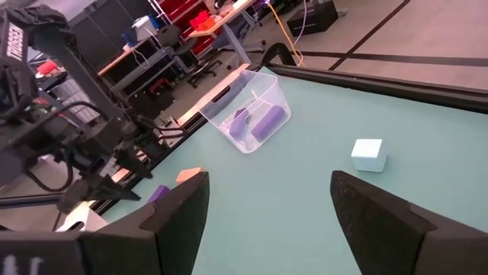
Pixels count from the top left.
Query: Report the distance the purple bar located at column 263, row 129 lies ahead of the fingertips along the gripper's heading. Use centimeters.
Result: approximately 33.3 centimetres
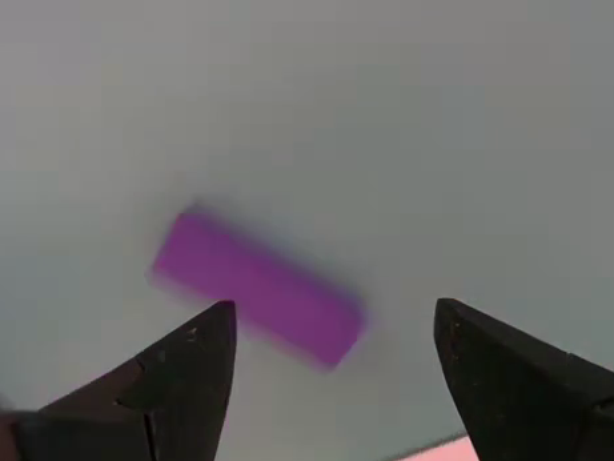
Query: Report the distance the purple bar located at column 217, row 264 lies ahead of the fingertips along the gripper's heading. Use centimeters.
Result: approximately 3.6 centimetres
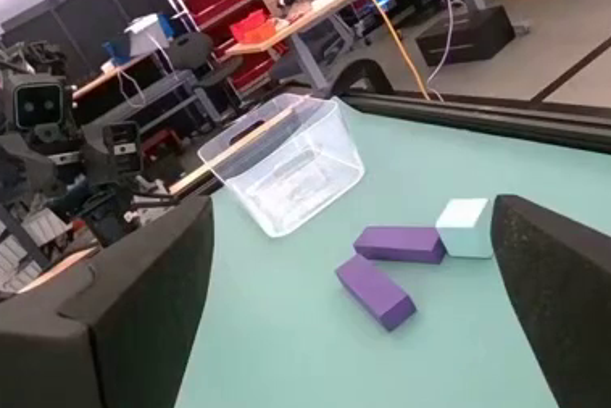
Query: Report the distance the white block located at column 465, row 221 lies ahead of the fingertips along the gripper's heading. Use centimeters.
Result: approximately 20.5 centimetres
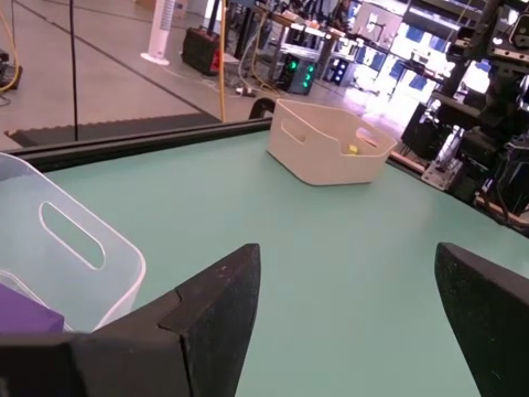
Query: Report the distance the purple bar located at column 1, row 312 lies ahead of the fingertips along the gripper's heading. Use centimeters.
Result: approximately 6.0 centimetres
